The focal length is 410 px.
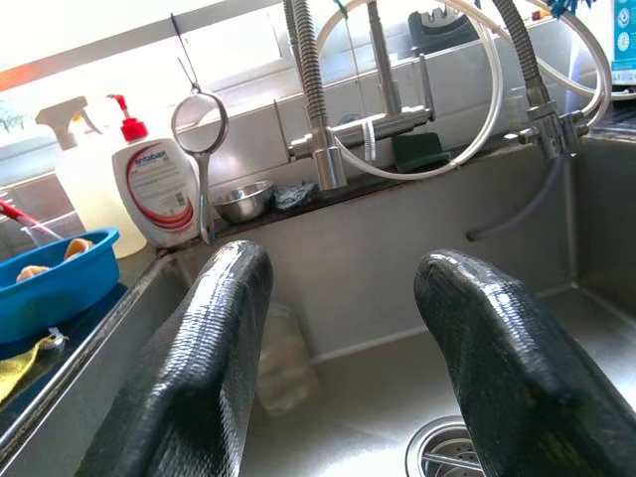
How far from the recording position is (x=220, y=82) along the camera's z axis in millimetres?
599

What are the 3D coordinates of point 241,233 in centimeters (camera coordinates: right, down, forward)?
(-10.7, -0.4, 51.5)

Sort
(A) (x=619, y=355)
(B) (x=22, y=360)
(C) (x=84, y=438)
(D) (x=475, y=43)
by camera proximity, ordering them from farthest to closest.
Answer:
(D) (x=475, y=43) > (A) (x=619, y=355) > (B) (x=22, y=360) > (C) (x=84, y=438)

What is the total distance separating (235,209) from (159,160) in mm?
108

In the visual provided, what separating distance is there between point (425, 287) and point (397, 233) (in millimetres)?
441

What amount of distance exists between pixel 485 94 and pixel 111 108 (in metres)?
0.489

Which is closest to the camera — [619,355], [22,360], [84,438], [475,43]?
[84,438]

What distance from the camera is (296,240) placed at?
527 mm

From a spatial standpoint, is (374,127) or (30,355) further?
(374,127)

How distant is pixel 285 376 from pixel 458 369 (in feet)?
1.536

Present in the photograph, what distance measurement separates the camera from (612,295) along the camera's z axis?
50.1cm

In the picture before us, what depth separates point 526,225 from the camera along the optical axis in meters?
0.541

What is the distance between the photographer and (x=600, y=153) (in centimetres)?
45.1

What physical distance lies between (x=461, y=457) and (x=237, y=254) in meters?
0.415

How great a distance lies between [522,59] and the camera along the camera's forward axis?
0.362 meters

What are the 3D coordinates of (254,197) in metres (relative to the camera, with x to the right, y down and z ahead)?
(-0.088, -0.050, 0.505)

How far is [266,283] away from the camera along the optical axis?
0.097 metres

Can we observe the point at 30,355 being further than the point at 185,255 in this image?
No

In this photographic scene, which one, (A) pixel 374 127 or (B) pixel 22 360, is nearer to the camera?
(B) pixel 22 360

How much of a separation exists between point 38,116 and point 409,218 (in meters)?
0.490

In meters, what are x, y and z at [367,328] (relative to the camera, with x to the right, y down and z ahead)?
(0.063, 0.135, 0.579)

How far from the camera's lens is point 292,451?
1.525 ft

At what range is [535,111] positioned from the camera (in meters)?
0.369
